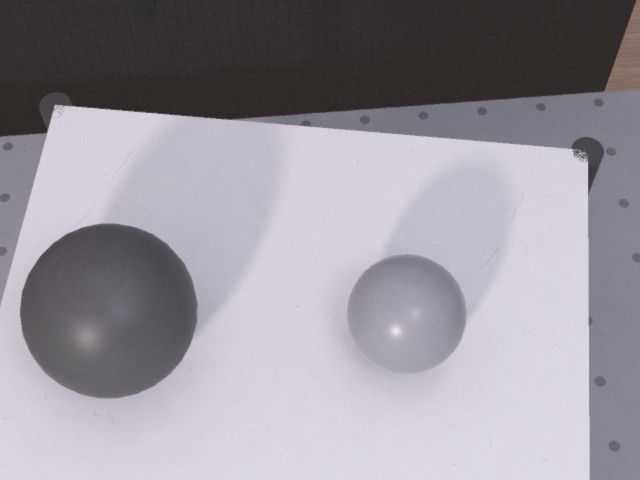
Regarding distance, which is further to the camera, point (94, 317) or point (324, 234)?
point (324, 234)

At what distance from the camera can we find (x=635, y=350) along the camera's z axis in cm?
76.5

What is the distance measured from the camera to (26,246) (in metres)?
0.412

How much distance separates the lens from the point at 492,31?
974 mm

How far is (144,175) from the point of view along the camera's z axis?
1.400 feet

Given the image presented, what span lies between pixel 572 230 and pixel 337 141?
3.71 inches

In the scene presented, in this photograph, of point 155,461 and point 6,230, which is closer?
point 155,461

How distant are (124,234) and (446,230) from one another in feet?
0.402

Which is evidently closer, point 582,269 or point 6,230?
point 582,269

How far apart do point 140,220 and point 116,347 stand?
0.085 m

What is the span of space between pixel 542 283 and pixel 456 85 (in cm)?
65.6

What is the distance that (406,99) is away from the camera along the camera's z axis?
105.1 cm

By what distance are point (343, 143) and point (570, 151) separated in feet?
0.283

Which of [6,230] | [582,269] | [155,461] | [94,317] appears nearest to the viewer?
[94,317]

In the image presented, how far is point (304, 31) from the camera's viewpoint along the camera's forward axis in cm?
95.3

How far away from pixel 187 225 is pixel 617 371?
432 millimetres

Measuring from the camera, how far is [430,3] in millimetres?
935

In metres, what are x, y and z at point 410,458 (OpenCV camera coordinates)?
(0.030, 0.072, 0.373)

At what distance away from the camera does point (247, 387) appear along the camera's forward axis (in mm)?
385

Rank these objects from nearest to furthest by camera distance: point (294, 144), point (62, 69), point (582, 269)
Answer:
1. point (582, 269)
2. point (294, 144)
3. point (62, 69)

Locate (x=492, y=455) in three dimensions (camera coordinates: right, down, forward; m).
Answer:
(0.057, 0.071, 0.373)

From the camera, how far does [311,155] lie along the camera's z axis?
43.0 centimetres

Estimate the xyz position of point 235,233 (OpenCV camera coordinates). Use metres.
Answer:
(-0.031, -0.002, 0.414)
